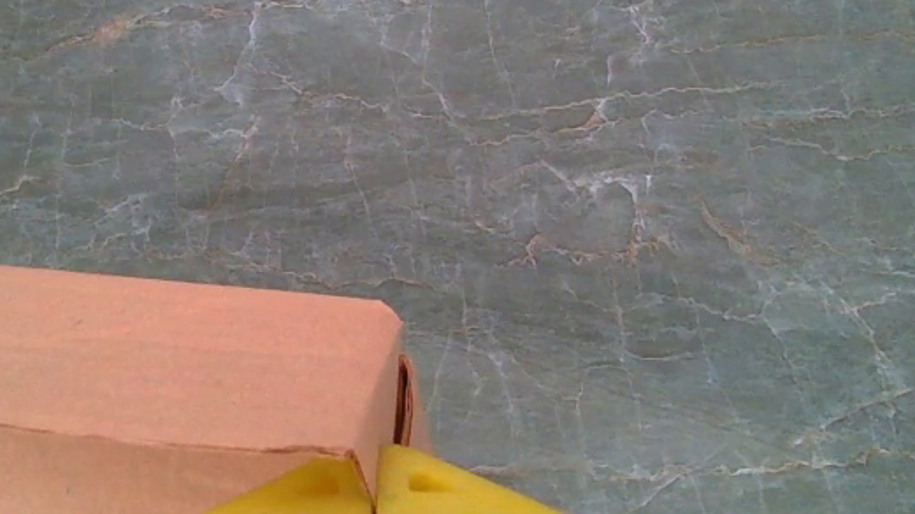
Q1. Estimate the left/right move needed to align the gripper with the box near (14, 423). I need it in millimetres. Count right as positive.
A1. -47

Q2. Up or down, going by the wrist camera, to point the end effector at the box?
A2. up

